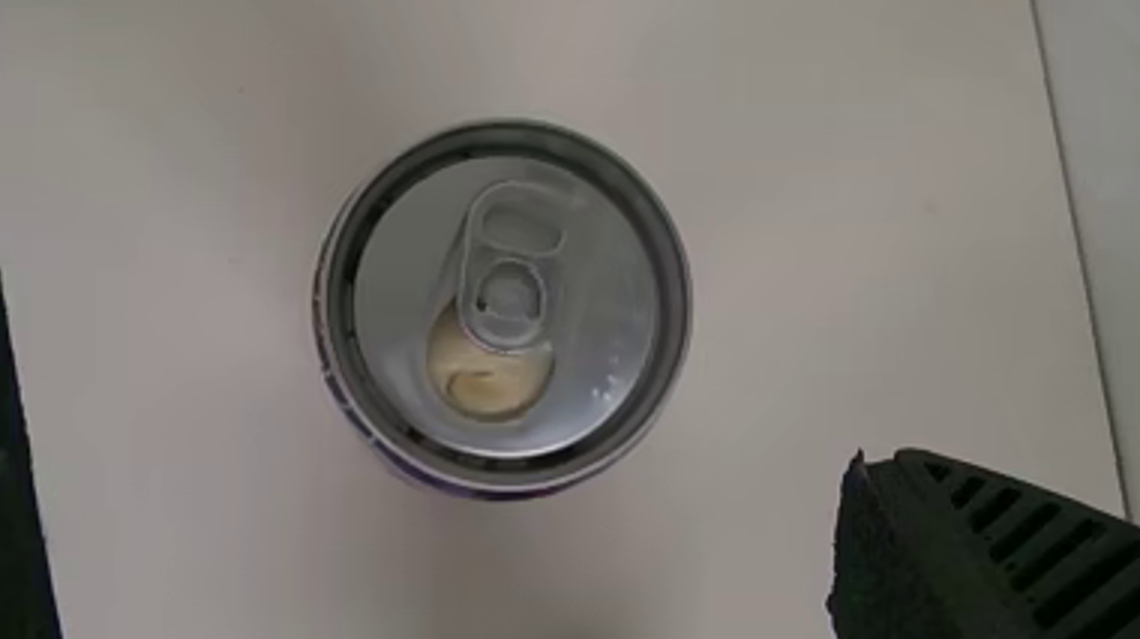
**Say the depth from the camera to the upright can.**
17 cm

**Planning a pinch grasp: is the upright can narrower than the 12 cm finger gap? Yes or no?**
Yes

